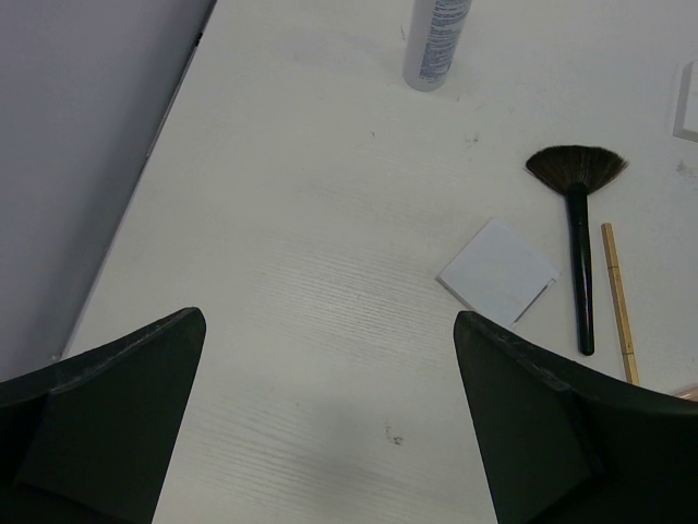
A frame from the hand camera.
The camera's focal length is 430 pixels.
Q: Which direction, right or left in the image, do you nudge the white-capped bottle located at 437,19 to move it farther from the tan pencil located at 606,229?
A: left
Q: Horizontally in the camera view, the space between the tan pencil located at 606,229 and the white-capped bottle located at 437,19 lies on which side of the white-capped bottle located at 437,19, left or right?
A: right
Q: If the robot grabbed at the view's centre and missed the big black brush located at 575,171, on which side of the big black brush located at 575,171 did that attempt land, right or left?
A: left
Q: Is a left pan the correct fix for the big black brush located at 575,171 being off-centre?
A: no
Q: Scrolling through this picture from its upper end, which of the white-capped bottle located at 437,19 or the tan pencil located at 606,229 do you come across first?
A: the white-capped bottle
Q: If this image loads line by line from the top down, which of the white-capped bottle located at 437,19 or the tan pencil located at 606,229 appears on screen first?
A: the white-capped bottle
